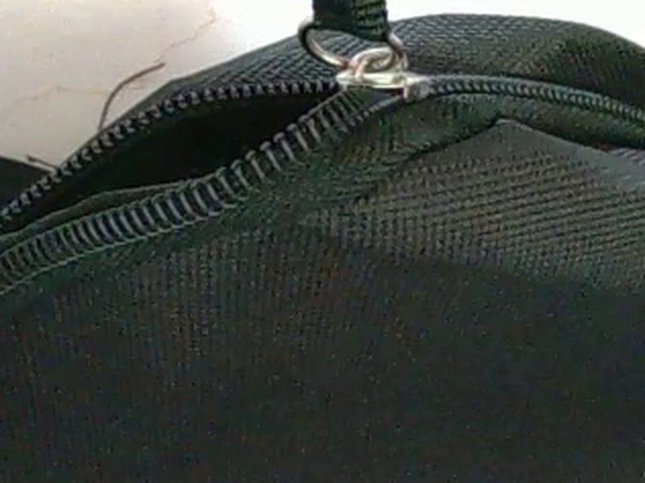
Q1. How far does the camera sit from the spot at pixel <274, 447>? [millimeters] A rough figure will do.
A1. 197 mm

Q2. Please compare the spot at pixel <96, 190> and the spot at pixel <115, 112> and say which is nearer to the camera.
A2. the spot at pixel <96, 190>

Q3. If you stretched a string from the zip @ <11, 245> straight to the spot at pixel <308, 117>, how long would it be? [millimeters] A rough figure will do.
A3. 48 mm

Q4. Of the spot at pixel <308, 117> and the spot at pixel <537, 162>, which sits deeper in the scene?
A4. the spot at pixel <537, 162>

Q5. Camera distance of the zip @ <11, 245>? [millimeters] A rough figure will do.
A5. 117 mm

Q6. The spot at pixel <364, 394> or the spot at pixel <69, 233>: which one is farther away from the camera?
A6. the spot at pixel <364, 394>

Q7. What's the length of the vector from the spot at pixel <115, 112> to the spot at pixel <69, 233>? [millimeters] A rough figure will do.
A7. 111 mm

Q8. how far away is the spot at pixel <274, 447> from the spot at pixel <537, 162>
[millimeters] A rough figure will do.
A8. 104 mm

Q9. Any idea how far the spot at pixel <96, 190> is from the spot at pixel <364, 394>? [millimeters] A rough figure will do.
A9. 99 mm

